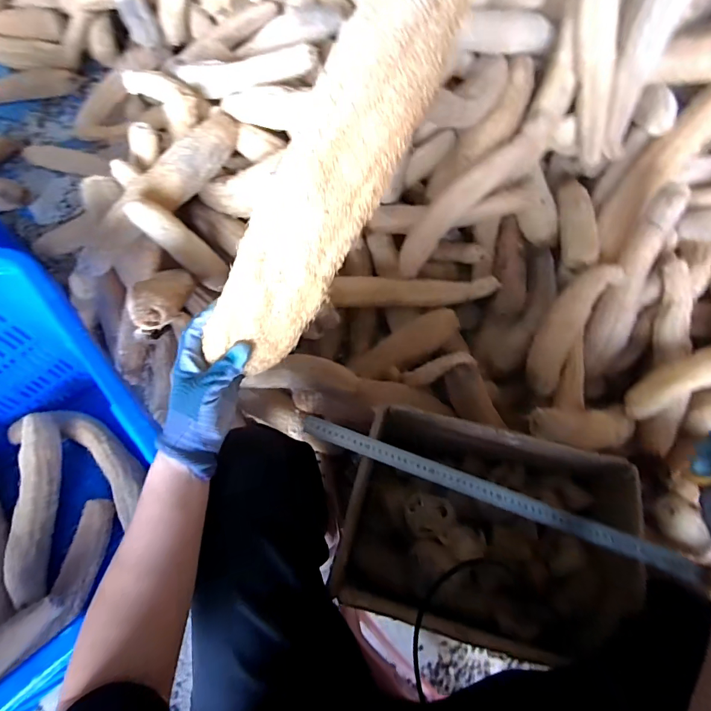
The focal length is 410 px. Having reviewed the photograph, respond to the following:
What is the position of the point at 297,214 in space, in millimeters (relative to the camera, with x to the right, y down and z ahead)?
(-50, -122, 359)

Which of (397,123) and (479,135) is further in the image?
(479,135)

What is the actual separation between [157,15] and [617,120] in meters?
1.308

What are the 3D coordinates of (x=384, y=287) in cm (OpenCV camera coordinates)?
(6.7, -15.6, 94.5)

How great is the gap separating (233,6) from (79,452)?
1243 millimetres

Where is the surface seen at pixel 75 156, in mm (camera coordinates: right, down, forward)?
(-859, -610, 1269)

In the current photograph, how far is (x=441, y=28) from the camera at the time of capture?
30.6 cm

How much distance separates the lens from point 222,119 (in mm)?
914

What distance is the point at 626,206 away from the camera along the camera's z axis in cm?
88.6

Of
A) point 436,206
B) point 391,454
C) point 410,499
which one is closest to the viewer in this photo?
point 391,454

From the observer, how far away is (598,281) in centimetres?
80.9

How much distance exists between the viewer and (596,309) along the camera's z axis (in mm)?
853

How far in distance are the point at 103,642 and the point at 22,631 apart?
1.685ft

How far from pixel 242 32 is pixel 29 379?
110.5cm

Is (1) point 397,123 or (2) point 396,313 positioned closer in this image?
(1) point 397,123

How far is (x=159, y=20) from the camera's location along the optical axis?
1.238m

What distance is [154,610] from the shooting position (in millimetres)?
359

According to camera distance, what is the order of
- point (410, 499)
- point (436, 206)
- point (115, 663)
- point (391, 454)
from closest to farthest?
point (115, 663) < point (391, 454) < point (410, 499) < point (436, 206)

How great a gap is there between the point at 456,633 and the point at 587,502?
317 millimetres

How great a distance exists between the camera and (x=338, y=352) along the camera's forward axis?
40.16 inches

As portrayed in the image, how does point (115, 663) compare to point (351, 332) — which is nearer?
point (115, 663)

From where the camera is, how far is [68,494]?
2.811 ft

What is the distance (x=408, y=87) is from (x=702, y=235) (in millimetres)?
933
